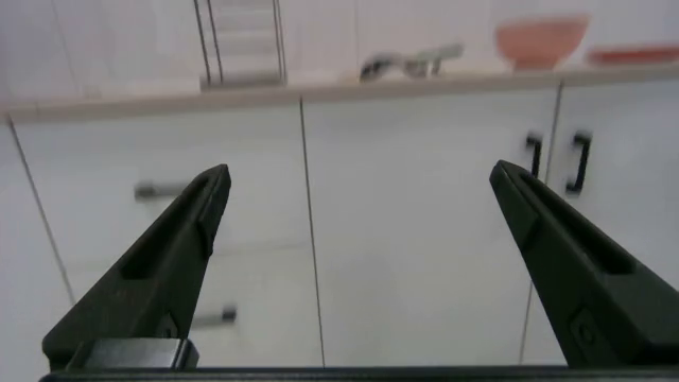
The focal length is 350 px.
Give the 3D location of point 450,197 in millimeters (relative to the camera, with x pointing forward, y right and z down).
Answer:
(563, 182, 3)

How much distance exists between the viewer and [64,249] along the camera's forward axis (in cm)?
52.2

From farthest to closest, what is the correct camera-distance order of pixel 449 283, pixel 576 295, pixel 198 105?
pixel 449 283 → pixel 198 105 → pixel 576 295

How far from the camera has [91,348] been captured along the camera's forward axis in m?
0.063

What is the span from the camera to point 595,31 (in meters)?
0.593

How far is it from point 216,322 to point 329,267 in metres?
0.205

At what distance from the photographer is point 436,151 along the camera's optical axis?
53.7 centimetres

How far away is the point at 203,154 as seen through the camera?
0.498 m

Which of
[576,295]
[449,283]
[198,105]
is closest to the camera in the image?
[576,295]

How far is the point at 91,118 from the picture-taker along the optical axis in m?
0.462

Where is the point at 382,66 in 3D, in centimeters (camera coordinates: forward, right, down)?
(53.1, 6.8, -19.8)

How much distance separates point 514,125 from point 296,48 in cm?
36.9

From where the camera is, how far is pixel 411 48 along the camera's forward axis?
632mm

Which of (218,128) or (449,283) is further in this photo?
(449,283)

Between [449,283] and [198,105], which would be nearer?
[198,105]

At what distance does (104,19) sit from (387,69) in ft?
1.393

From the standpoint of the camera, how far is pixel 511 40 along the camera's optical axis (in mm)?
595

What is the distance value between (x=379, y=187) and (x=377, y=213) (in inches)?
1.72

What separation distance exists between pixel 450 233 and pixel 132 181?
1.640 ft

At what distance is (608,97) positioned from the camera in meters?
0.546

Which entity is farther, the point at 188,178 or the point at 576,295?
the point at 188,178

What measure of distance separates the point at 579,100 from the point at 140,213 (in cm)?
69.6

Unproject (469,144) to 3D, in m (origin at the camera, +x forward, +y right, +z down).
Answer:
(0.541, 0.205, -0.080)
